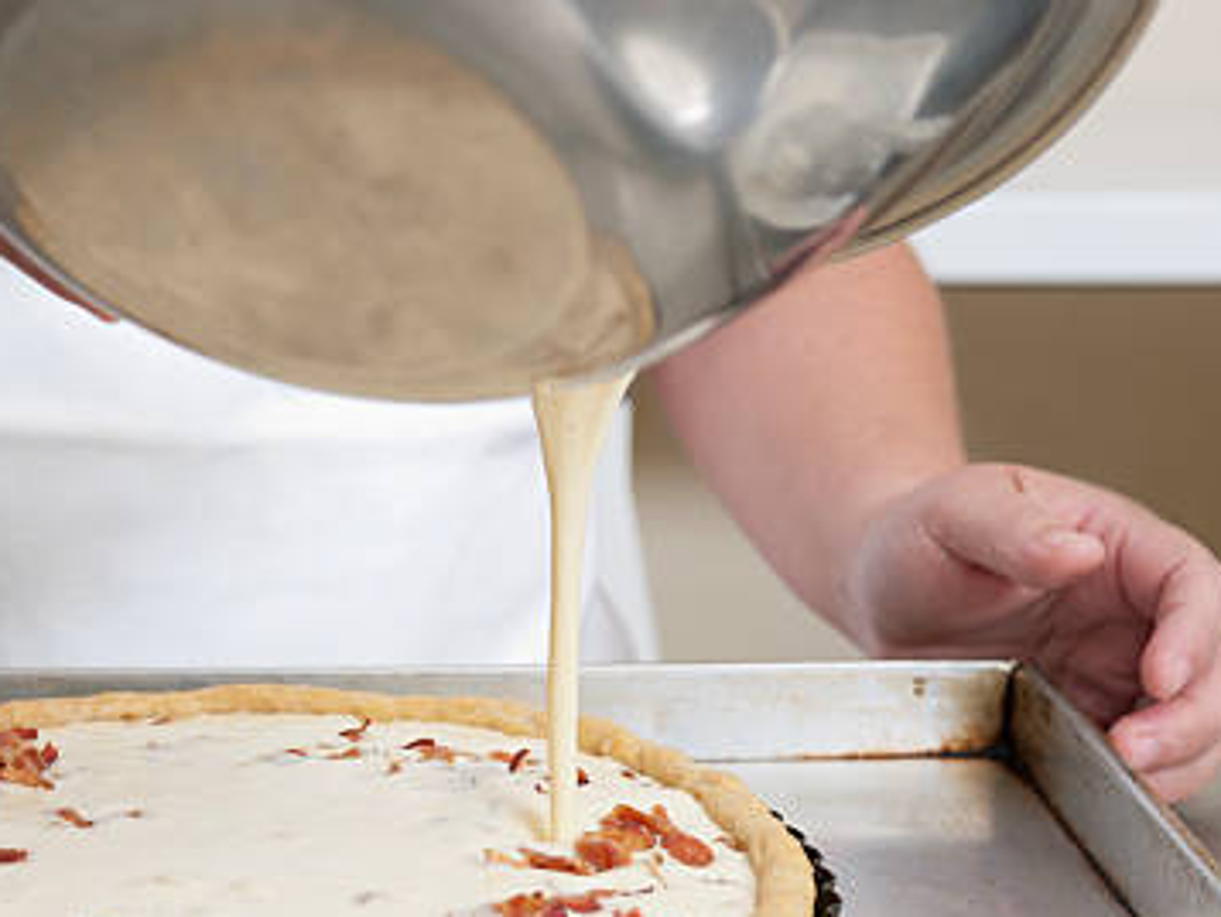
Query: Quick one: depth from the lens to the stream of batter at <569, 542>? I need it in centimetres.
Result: 72.5 centimetres or so.
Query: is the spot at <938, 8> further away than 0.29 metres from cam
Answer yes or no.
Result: Yes.
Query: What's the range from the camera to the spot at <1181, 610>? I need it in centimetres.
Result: Somewhere near 86.5 centimetres.
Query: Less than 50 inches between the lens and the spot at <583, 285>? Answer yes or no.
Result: Yes.
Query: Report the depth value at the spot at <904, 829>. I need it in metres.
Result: Close to 0.866 metres.
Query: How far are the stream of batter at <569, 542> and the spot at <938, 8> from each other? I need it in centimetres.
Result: Roughly 20.7 centimetres.
